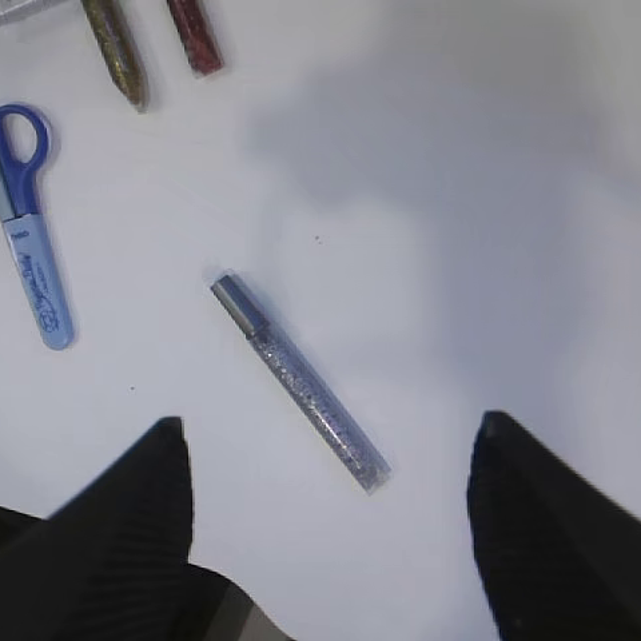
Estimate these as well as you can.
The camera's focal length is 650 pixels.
camera-to-blue scissors distance (inches): 13
camera range to the silver glitter glue stick (inches): 13
the silver glitter glue stick tip-to-tip length (inches): 5
measured distance the blue scissors near (11, 180) to the silver glitter glue stick near (317, 401) (inches): 7
